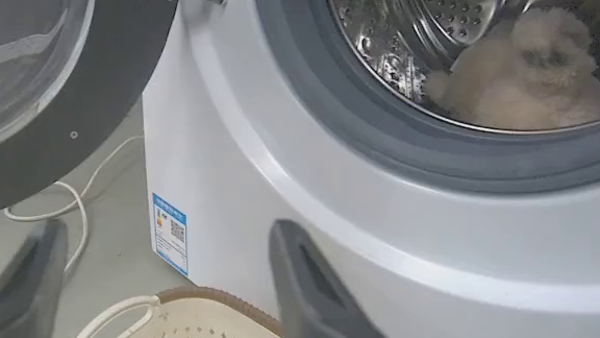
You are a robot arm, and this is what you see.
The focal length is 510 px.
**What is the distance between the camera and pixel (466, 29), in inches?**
29.7

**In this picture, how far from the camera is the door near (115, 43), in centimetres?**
42.3

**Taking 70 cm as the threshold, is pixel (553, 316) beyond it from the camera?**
nope

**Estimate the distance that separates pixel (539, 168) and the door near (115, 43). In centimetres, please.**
32.7

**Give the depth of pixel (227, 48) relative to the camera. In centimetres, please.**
50.3

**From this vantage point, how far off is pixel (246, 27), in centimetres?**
48.1

